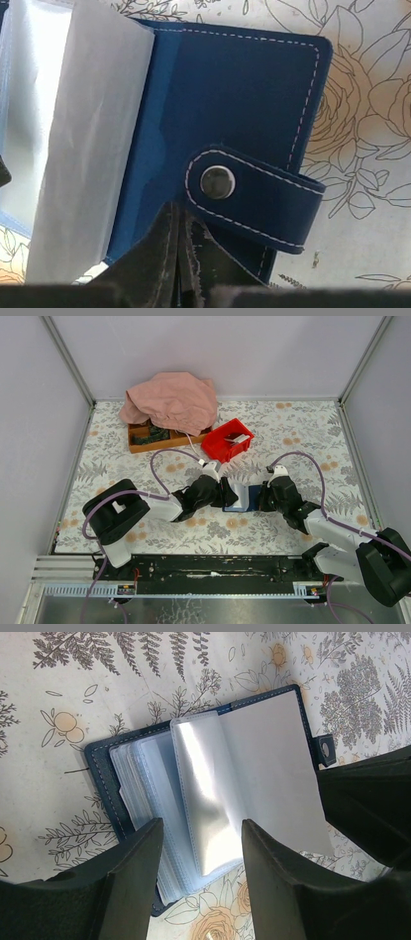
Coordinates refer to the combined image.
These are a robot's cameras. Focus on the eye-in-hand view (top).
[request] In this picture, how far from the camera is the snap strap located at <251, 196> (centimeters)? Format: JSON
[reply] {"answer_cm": 12.3}
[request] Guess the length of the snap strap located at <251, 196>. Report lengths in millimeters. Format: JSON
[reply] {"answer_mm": 39}
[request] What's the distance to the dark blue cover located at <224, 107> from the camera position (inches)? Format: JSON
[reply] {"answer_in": 5.7}
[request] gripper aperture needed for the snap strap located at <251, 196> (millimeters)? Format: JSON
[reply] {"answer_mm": 22}
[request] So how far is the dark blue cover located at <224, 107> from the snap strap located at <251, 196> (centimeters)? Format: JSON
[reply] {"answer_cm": 3.6}
